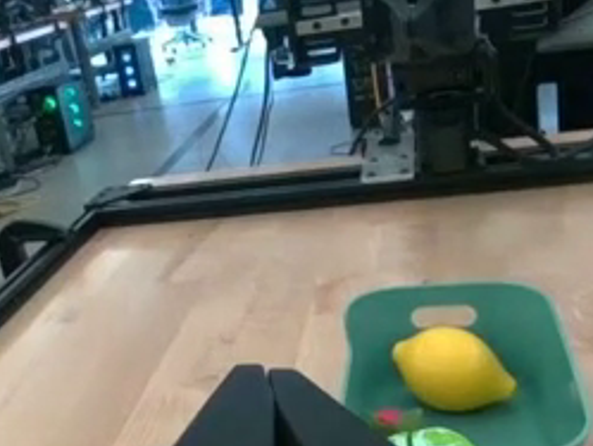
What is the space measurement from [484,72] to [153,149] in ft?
11.208

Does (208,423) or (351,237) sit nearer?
(208,423)

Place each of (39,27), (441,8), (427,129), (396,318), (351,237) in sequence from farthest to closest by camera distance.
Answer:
(39,27), (427,129), (351,237), (441,8), (396,318)

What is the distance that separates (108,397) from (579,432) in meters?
0.287

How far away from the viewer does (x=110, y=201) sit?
0.830 m

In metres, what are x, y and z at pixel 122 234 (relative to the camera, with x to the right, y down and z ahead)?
(-0.178, 0.012, 0.771)

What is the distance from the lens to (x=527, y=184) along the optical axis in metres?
0.737

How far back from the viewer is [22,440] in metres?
0.440

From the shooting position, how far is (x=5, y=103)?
4.159 m

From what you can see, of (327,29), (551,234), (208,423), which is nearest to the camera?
(208,423)

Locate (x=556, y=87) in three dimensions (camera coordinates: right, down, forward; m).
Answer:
(0.355, -0.186, 1.135)

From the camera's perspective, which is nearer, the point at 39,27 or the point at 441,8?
the point at 441,8

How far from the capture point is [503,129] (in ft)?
2.573

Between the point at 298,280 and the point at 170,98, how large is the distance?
15.186ft

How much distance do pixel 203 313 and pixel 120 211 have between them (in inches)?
10.62

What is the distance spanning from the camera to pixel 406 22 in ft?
1.732

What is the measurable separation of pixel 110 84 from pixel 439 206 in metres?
4.700

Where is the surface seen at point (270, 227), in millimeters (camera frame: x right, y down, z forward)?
(-27, 5, 727)

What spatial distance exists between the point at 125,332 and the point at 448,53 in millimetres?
363

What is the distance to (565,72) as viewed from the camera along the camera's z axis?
1.088 m

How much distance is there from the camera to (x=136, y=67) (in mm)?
4893

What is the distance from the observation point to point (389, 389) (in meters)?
0.430

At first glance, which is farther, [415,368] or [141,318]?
[141,318]
